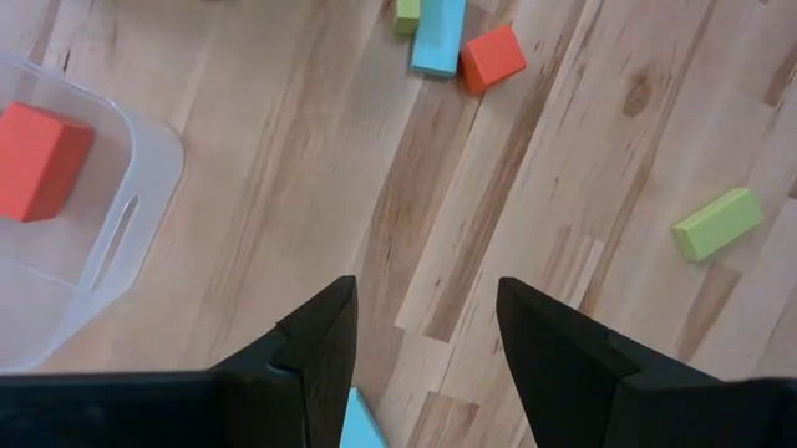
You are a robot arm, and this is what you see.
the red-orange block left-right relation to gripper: left
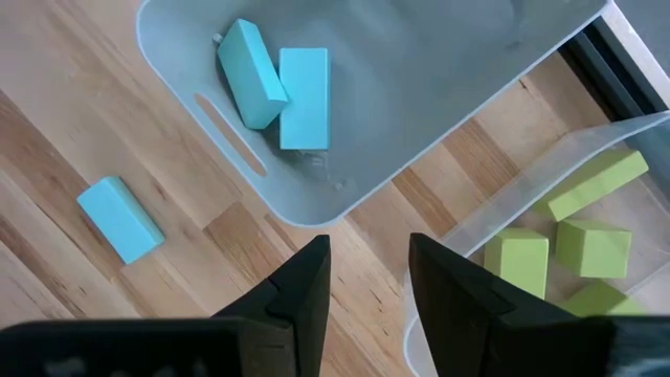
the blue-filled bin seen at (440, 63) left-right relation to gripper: right
